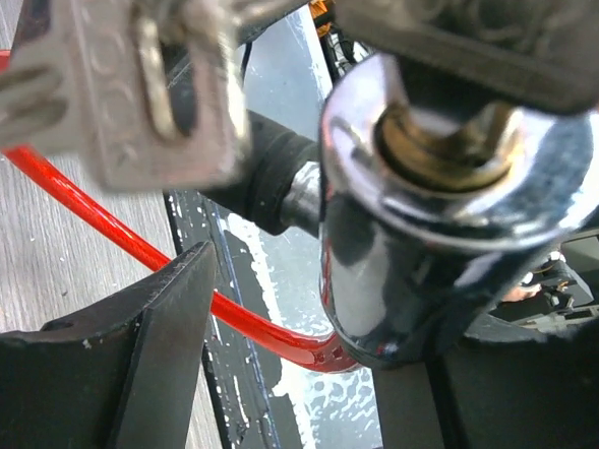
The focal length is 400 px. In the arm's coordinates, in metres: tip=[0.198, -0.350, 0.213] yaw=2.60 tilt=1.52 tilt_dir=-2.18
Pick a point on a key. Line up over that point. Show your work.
Key: pixel (525, 31)
Spot straight below the gripper: (22, 335)
Gap right in the image ≈ -0.077 m (measured in the arm's xy plane; from this camera angle, the point appears right of the landing spot)
Gap up in the image ≈ -0.033 m (measured in the arm's xy plane; from this camera angle, the point appears above the landing spot)
Image right, in the arm's axes = (cos(yaw), sin(yaw)) = (cos(2.60), sin(2.60)) = (-0.857, 0.516)
Image up, in the arm's axes = (-sin(yaw), cos(yaw)) = (-0.516, -0.857)
Move = gap right * image right + gap up * image up = -0.077 * (-0.857, 0.516) + (-0.033) * (-0.516, -0.857) = (0.083, -0.011) m
Target = tip + move = (0.198, -0.350) + (0.083, -0.011) = (0.281, -0.361) m
Distance to move = sqrt(0.083^2 + (-0.011)^2) = 0.084 m
Lined up before the move (within 0.02 m)? 0.084 >= 0.02, so no
